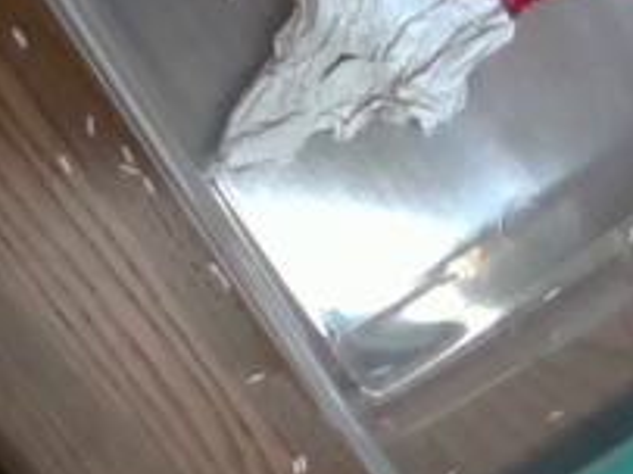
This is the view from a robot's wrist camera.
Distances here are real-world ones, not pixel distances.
* **Euclidean the spot at (x=232, y=466)–the spot at (x=344, y=375):** 1.9 in
* **Euclidean the spot at (x=188, y=135)–the spot at (x=631, y=413):** 7.5 in
* **the spot at (x=328, y=194) camera depth:** 13.1 in
* **how much farther the spot at (x=631, y=413) is than the spot at (x=188, y=135):** 2.5 in
* **deeper of the spot at (x=519, y=413) and the spot at (x=191, y=107):** the spot at (x=519, y=413)
* **Euclidean the spot at (x=191, y=107)–the spot at (x=328, y=194):** 2.1 in
* **camera-to-spot at (x=232, y=466) distance:** 13.6 in
